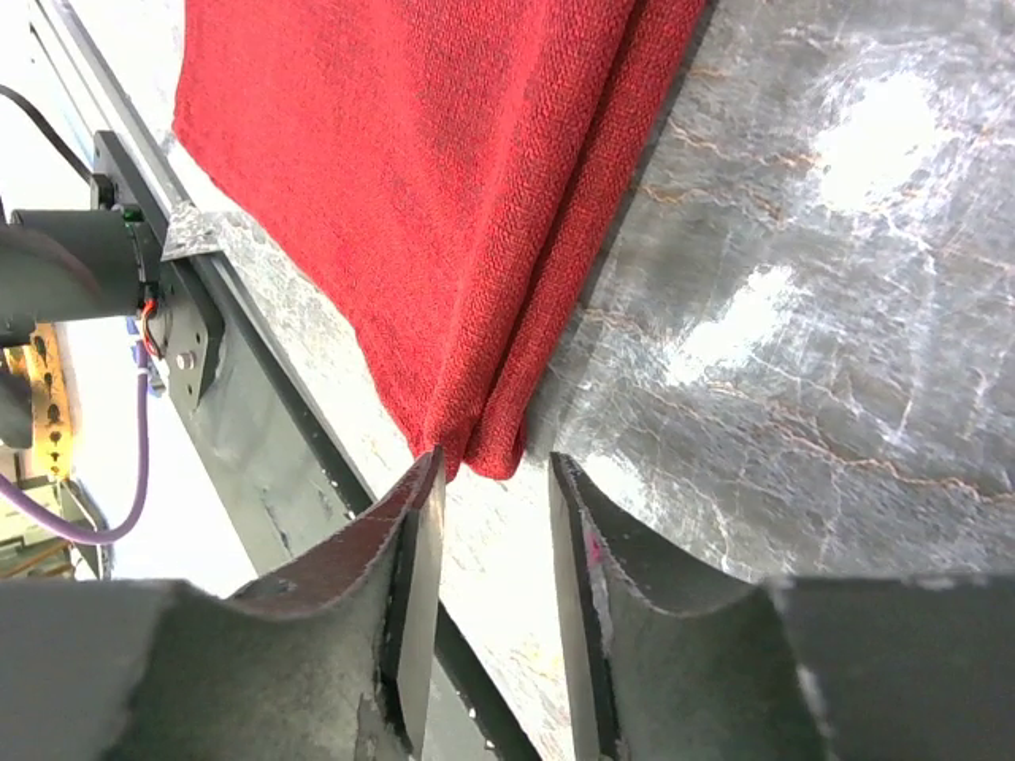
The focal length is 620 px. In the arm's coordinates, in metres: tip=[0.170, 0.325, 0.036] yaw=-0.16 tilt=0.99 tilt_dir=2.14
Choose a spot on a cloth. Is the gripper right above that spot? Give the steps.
Cloth: pixel (435, 151)
Where the gripper would land: (566, 445)
Gap right in the picture ≈ -0.038 m
Gap up in the picture ≈ 0.078 m
Picture right, in the arm's axes = (cos(yaw), sin(yaw)) = (cos(-0.16), sin(-0.16)) = (0.987, -0.159)
Picture up, in the arm's axes = (-sin(yaw), cos(yaw)) = (0.159, 0.987)
Move = gap right · picture right + gap up · picture up = -0.038 · (0.987, -0.159) + 0.078 · (0.159, 0.987) = (-0.025, 0.083) m
Goal = tip + move = (0.170, 0.325) + (-0.025, 0.083) = (0.145, 0.408) m
Distance to move = √((-0.025)² + 0.083²) = 0.087 m
Lined up (within 0.02 m)? 0.087 ≥ 0.02, so no
